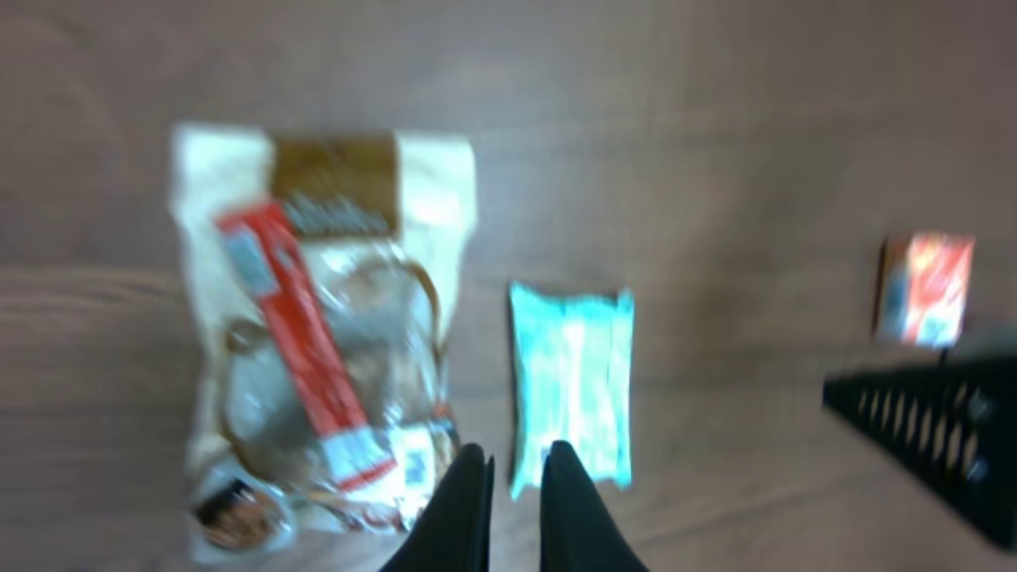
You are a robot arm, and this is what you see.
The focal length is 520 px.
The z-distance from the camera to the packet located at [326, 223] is 27 centimeters.
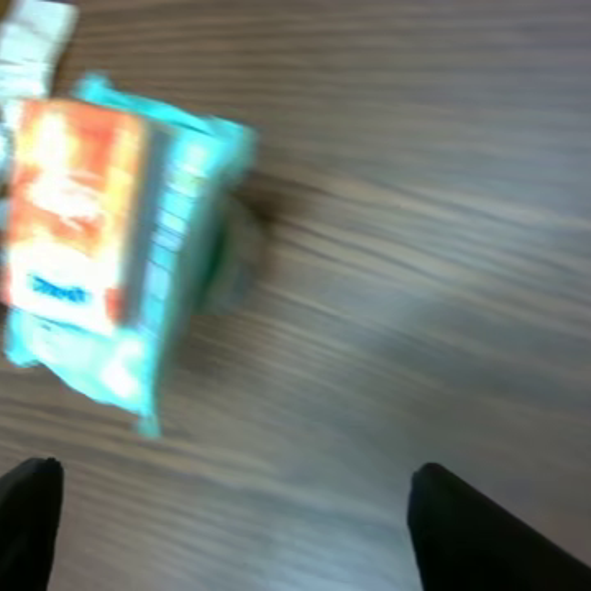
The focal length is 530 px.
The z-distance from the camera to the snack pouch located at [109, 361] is 21 centimeters.
